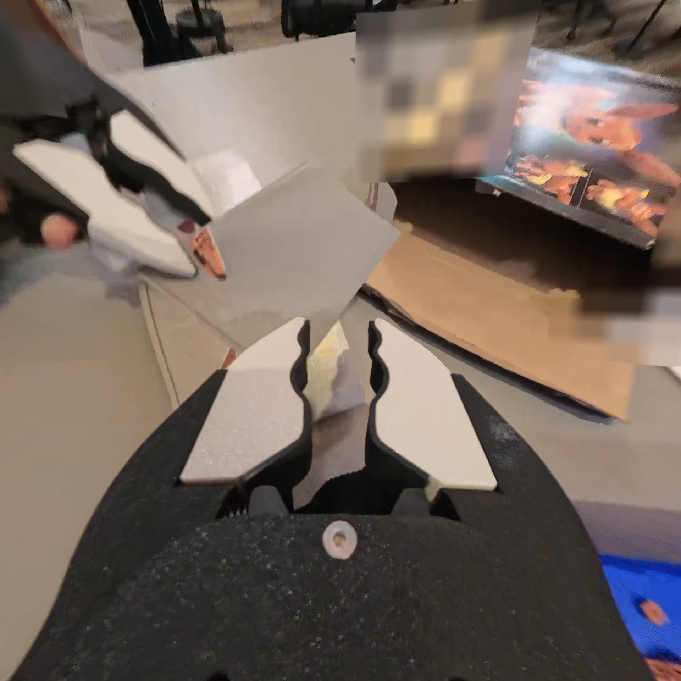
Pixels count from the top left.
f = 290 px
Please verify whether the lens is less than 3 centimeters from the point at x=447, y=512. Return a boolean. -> False
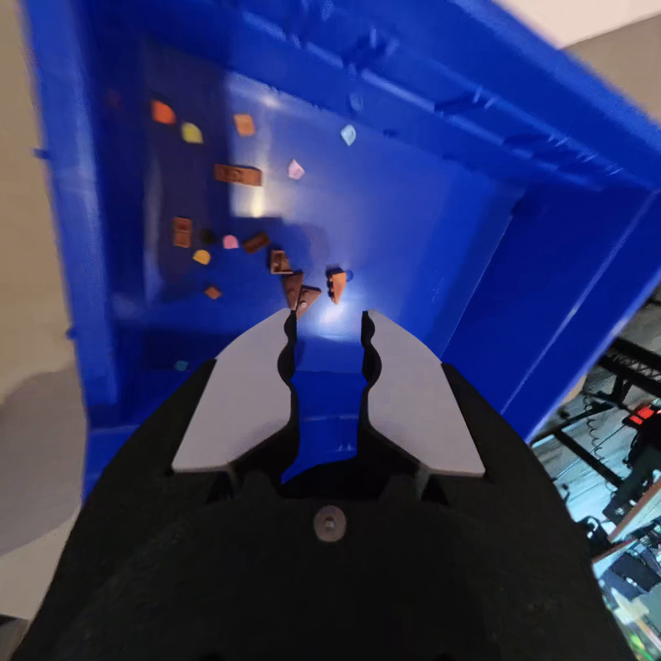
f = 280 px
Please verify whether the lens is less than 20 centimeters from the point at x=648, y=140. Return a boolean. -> True
